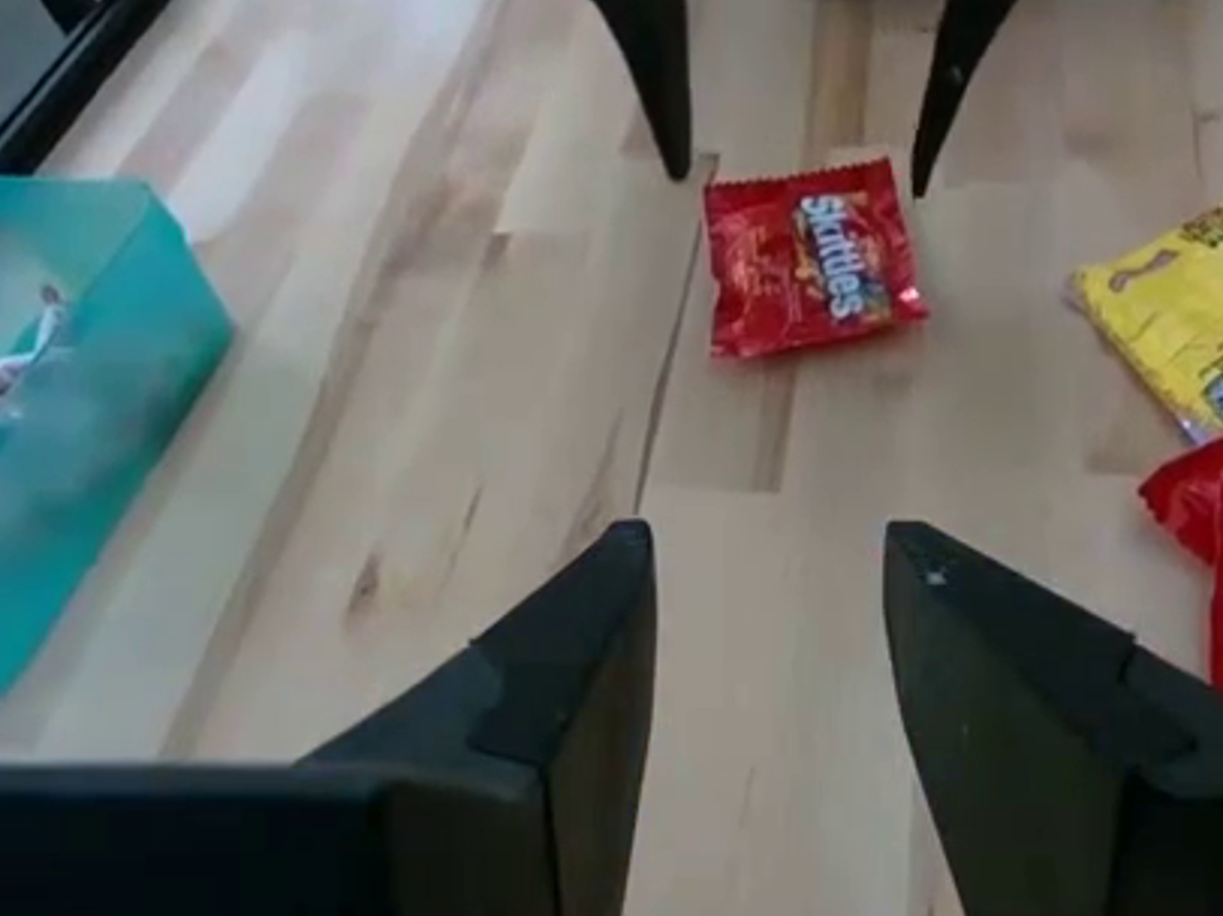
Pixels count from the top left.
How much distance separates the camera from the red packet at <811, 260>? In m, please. Around 0.332 m.
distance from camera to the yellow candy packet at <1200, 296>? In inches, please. 11.4 in or so.
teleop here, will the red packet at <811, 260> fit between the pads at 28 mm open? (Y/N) N
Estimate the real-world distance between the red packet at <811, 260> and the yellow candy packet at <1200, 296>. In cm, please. I'd say 12.0 cm.
